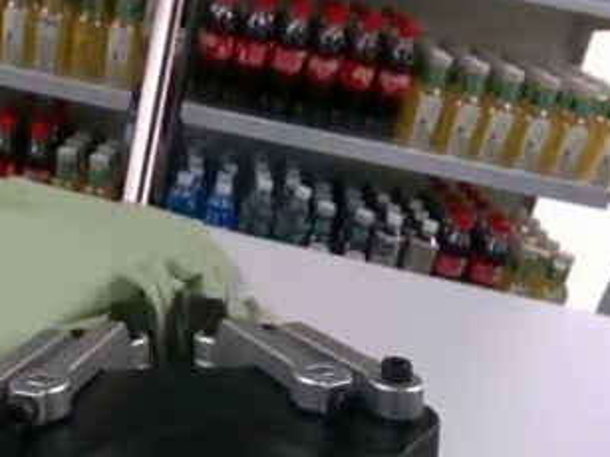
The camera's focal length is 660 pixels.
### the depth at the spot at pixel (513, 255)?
around 1.49 m

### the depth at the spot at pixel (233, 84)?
around 1.32 m

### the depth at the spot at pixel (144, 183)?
around 1.24 m

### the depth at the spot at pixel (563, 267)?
around 1.48 m

